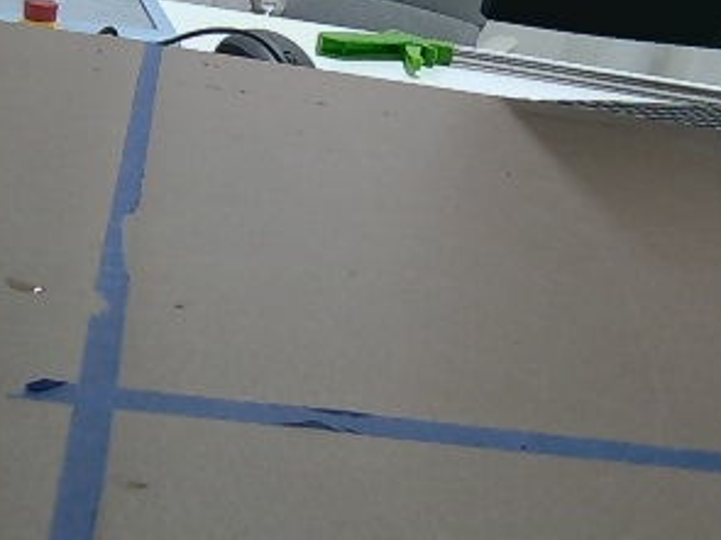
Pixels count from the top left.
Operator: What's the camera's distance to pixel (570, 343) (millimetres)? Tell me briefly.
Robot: Relative to the camera, pixel (570, 343) sits at a depth of 378 millimetres.
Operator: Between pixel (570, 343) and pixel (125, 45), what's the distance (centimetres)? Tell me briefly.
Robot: Taking depth into account, pixel (570, 343) and pixel (125, 45) are 35.7 centimetres apart.
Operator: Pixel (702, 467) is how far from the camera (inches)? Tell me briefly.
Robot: Seen from the camera, pixel (702, 467) lies at a depth of 12.5 inches.
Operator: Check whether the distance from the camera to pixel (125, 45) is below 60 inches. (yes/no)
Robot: yes
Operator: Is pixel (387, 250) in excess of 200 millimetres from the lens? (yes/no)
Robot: yes
